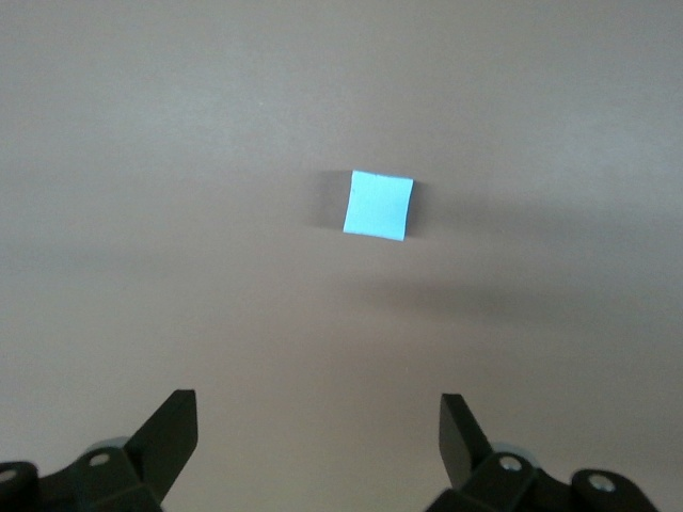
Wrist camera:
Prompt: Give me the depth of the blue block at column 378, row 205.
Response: 40 centimetres

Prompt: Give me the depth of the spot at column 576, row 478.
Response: 10 centimetres

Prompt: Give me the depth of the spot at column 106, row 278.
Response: 49 centimetres

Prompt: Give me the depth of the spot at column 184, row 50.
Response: 43 centimetres

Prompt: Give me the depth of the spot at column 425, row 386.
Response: 50 centimetres

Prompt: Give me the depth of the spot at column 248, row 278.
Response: 48 centimetres

